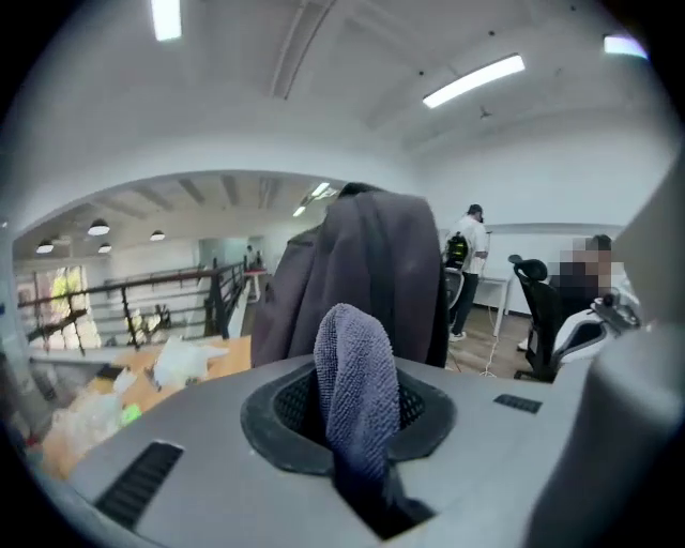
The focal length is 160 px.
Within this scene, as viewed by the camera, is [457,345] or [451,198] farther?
[451,198]

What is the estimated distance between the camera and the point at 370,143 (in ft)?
7.810

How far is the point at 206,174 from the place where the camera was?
145.4cm

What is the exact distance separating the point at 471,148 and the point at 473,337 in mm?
3098

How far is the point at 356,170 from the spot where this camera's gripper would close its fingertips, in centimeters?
280.8

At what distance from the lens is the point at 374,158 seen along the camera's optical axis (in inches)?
96.56

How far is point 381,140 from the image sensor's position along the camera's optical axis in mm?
2470

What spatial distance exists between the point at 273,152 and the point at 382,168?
183.7cm

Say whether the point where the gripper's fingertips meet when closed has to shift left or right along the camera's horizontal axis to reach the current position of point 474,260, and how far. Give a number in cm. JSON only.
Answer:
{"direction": "right", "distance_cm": 147.0}

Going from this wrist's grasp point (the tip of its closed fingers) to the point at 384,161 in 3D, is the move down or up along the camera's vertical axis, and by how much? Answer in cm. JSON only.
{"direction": "up", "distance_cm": 211.1}

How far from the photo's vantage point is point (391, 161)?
2632mm

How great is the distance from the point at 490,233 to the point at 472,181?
37.96 inches

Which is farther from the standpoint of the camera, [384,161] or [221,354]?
[384,161]

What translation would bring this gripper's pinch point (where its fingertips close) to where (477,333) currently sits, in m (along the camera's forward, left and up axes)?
(1.631, -1.794, -0.750)

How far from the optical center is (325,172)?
2.105 m

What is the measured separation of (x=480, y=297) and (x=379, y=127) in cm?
350.1

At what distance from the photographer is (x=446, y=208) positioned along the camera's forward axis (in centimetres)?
266.5

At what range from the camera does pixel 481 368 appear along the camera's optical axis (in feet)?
3.752

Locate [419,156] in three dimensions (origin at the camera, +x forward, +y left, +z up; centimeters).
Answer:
(284.3, -161.0, 250.5)

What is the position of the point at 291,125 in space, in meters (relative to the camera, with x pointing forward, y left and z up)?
(1.747, 0.728, 2.079)

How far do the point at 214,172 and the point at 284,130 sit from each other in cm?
108.6

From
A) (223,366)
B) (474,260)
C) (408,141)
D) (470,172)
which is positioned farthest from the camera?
(408,141)

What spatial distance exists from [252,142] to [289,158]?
0.540 meters

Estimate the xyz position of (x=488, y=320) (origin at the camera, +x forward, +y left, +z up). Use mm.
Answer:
(2014, -2296, -744)

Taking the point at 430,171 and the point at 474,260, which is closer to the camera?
the point at 474,260

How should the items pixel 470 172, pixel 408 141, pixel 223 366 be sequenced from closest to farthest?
1. pixel 223 366
2. pixel 470 172
3. pixel 408 141

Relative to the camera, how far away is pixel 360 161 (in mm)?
2338
